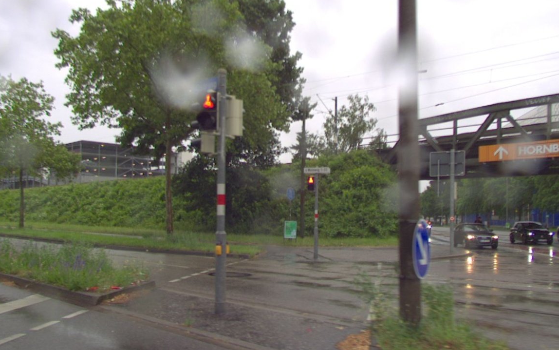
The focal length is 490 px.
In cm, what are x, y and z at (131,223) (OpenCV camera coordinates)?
(-1378, 439, 4491)

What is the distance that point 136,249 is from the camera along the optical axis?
69.8 ft

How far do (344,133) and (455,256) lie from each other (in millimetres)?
54636

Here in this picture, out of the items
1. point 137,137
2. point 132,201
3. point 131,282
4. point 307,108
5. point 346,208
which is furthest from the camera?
point 132,201

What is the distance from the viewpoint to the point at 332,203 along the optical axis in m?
32.0

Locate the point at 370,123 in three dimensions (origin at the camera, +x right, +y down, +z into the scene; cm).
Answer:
(1376, -756, 7454)

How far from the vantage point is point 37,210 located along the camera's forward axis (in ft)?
217

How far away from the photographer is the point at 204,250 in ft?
63.8

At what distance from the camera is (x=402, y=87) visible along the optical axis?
200 inches

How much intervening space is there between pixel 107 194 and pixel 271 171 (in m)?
23.6

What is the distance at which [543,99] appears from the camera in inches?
1188

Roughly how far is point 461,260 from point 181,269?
12.0 meters

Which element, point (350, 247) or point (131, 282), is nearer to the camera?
point (131, 282)

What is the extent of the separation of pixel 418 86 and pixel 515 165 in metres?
32.1

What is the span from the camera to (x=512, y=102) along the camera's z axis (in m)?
31.4

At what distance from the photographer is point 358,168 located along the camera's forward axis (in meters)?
36.1

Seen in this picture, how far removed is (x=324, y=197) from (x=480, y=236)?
34.5 feet

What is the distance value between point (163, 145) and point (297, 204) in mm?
11552

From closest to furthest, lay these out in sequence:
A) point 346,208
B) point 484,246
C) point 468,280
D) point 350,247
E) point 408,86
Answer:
point 408,86 < point 468,280 < point 350,247 < point 484,246 < point 346,208

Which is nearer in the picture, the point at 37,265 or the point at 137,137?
the point at 37,265

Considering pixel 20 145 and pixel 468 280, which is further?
pixel 20 145

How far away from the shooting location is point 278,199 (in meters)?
37.6

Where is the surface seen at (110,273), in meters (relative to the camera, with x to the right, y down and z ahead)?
(-3.47, 1.97, 9.83)
